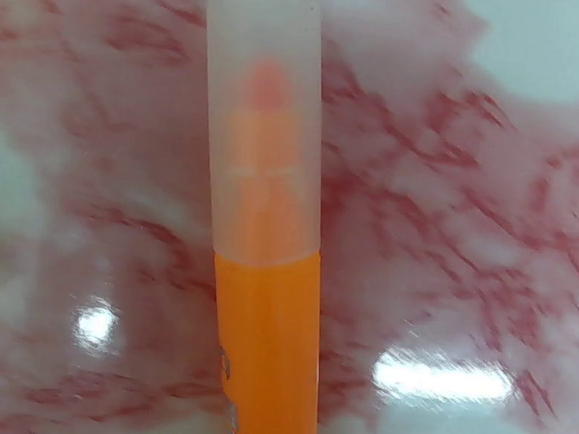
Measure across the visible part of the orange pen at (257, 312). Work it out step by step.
Real span ≈ 1.4 cm
Edges: (217, 312), (319, 312)
Apparent span = 319 − 217 = 102 px
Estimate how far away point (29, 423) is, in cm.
8.7
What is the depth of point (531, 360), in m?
0.09
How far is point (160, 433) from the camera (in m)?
0.09
